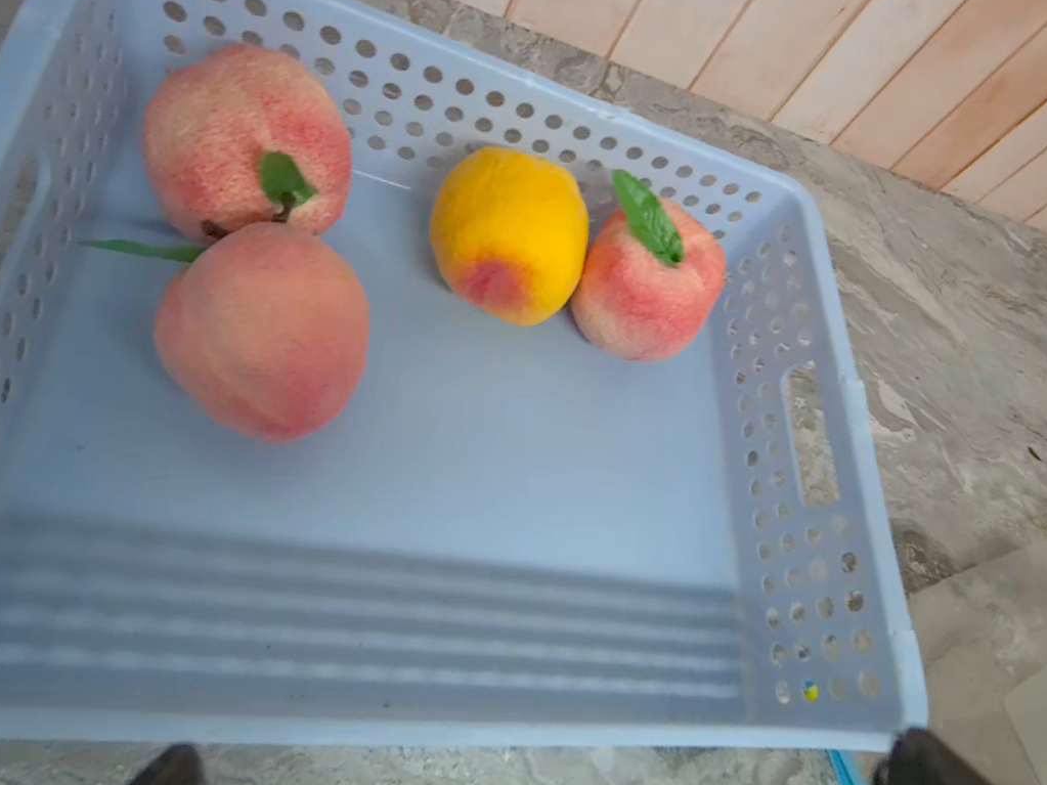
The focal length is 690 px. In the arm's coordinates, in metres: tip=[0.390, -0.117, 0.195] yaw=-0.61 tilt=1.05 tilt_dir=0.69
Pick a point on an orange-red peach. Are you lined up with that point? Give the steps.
Orange-red peach: at (262, 318)
Going straight down, the gripper lands at: (330, 781)
Gap right in the picture ≈ -0.052 m
Gap up in the picture ≈ 0.121 m
Picture right, in the arm's axes = (cos(yaw), sin(yaw)) = (cos(-0.61), sin(-0.61)) = (0.820, -0.573)
Picture up, in the arm's axes = (-sin(yaw), cos(yaw)) = (0.573, 0.820)
Move = gap right × picture right + gap up × picture up = -0.052 × (0.820, -0.573) + 0.121 × (0.573, 0.820) = (0.027, 0.129) m
Target = tip + move = (0.390, -0.117) + (0.027, 0.129) = (0.417, 0.012) m
Length of the move = √(0.027² + 0.129²) = 0.132 m
Lined up (within 0.02 m)? 0.132 ≥ 0.02, so no
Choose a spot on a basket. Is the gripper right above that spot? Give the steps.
Basket: at (569, 544)
Going straight down, the gripper lands at: (330, 781)
Gap right in the picture ≈ 0.092 m
Gap up in the picture ≈ 0.087 m
Picture right, in the arm's axes = (cos(yaw), sin(yaw)) = (cos(-0.61), sin(-0.61)) = (0.820, -0.573)
Picture up, in the arm's axes = (-sin(yaw), cos(yaw)) = (0.573, 0.820)
Move = gap right × picture right + gap up × picture up = 0.092 × (0.820, -0.573) + 0.087 × (0.573, 0.820) = (0.125, 0.019) m
Target = tip + move = (0.390, -0.117) + (0.125, 0.019) = (0.515, -0.098) m
Length of the move = √(0.125² + 0.019²) = 0.126 m
Lined up (within 0.02 m)? 0.126 ≥ 0.02, so no
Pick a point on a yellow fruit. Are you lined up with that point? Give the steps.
Yellow fruit: at (508, 220)
Going straight down, the gripper lands at: (330, 781)
Gap right in the picture ≈ 0.033 m
Gap up in the picture ≈ 0.194 m
Picture right, in the arm's axes = (cos(yaw), sin(yaw)) = (cos(-0.61), sin(-0.61)) = (0.820, -0.573)
Picture up, in the arm's axes = (-sin(yaw), cos(yaw)) = (0.573, 0.820)
Move = gap right × picture right + gap up × picture up = 0.033 × (0.820, -0.573) + 0.194 × (0.573, 0.820) = (0.138, 0.140) m
Target = tip + move = (0.390, -0.117) + (0.138, 0.140) = (0.528, 0.023) m
Length of the move = √(0.138² + 0.140²) = 0.197 m
Lined up (within 0.02 m)? 0.197 ≥ 0.02, so no
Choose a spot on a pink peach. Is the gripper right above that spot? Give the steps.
Pink peach: at (644, 305)
Going straight down, the gripper lands at: (330, 781)
Gap right in the picture ≈ 0.103 m
Gap up in the picture ≈ 0.178 m
Picture right, in the arm's axes = (cos(yaw), sin(yaw)) = (cos(-0.61), sin(-0.61)) = (0.820, -0.573)
Picture up, in the arm's axes = (-sin(yaw), cos(yaw)) = (0.573, 0.820)
Move = gap right × picture right + gap up × picture up = 0.103 × (0.820, -0.573) + 0.178 × (0.573, 0.820) = (0.186, 0.087) m
Target = tip + move = (0.390, -0.117) + (0.186, 0.087) = (0.576, -0.030) m
Length of the move = √(0.186² + 0.087²) = 0.205 m
Lined up (within 0.02 m)? 0.205 ≥ 0.02, so no
